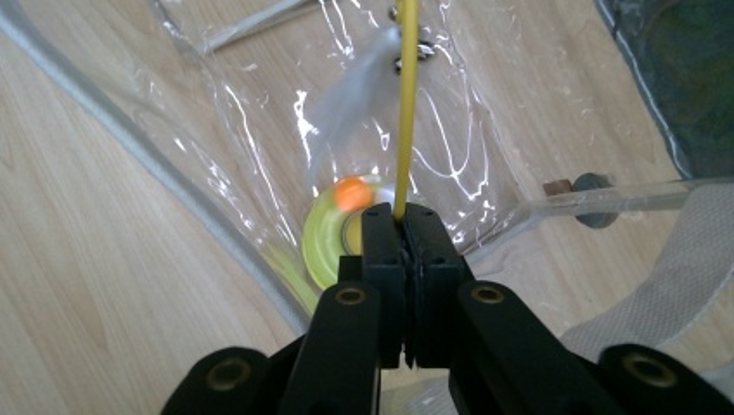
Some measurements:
From the look of it, the surface at (222,182) is 28.2 centimeters from the camera.
Taking depth into account, the surface at (421,89) and the surface at (222,182) are 17.2 centimeters apart.
The camera depth at the surface at (667,163) is 32.9 centimeters.
A string stretched from the surface at (667,163) to the surface at (598,249) would measure 10.1 centimeters.
The actual distance between the surface at (227,293) and the surface at (476,222) is close to 20.0 centimeters.
The surface at (598,249) appears at a camera distance of 32.0 centimeters.
The surface at (421,89) sits 30.3 centimeters from the camera.
The surface at (227,293) has a depth from the camera of 27.9 centimeters.
